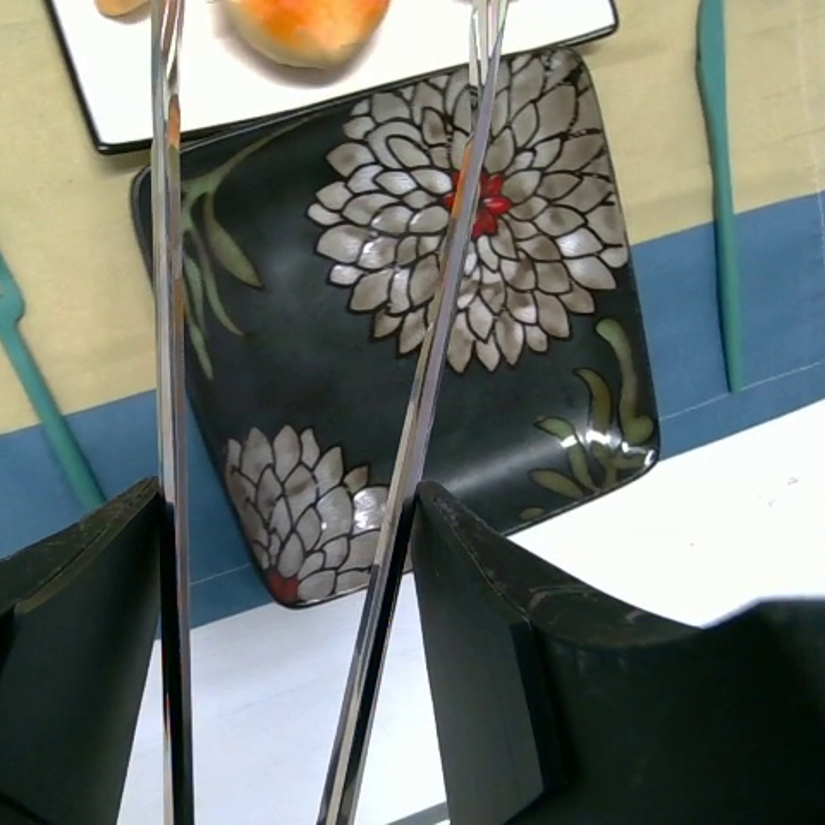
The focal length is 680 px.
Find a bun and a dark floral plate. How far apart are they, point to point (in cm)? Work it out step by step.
Bun: pixel (298, 33), depth ≈ 23.4 cm
Dark floral plate: pixel (317, 210), depth ≈ 27.4 cm
Difference in the image plane ≈ 5.0 cm
Depth difference = 27.4 − 23.4 = 4.0 cm
Straight-line distance = √(difference in the image plane² + depth difference²) = √(5.0² + 4.0²) = 6.4 cm
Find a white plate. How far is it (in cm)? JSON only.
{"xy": [229, 86], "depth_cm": 25.6}
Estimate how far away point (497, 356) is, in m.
0.300
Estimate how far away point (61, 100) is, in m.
0.252
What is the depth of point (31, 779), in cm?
7.9
